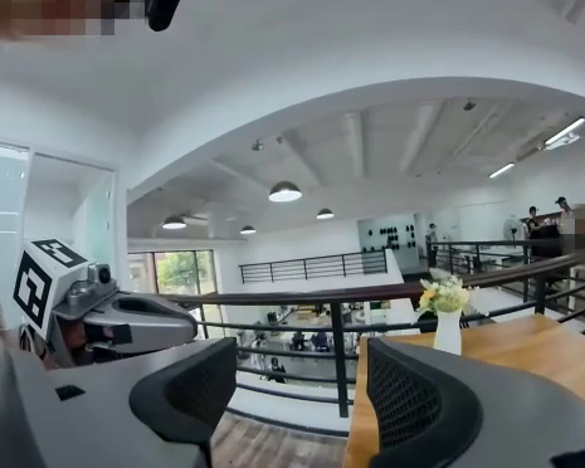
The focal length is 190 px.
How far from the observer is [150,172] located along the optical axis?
66.70 inches

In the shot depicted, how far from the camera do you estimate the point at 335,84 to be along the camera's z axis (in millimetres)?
1045

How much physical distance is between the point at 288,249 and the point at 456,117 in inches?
236.89

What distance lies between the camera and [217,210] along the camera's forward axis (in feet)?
17.126

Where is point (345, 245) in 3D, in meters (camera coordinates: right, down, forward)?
(1.763, 0.394, 6.167)

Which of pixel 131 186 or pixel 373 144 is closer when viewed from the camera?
pixel 131 186

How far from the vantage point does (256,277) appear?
23.226 ft

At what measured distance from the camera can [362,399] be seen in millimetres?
430

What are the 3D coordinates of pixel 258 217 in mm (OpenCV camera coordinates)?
(-1226, -615, 6804)

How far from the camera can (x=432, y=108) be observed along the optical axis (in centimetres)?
263.1

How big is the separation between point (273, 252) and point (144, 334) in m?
6.837

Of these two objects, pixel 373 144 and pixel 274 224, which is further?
pixel 274 224

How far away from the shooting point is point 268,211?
22.056 feet

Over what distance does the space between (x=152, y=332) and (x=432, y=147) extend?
5.865 meters

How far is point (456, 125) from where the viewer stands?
297.9 cm

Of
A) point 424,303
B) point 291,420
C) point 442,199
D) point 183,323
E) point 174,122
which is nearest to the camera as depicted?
point 183,323

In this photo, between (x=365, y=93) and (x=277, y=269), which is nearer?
(x=365, y=93)

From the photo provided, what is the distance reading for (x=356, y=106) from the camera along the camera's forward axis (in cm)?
115.4

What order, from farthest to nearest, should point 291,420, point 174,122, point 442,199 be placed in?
point 442,199
point 174,122
point 291,420

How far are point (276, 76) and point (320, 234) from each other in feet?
17.805

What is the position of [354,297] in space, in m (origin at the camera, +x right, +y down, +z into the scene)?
(0.335, 0.346, 0.967)

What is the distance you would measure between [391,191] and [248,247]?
18.211ft

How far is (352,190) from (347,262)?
94.83 inches
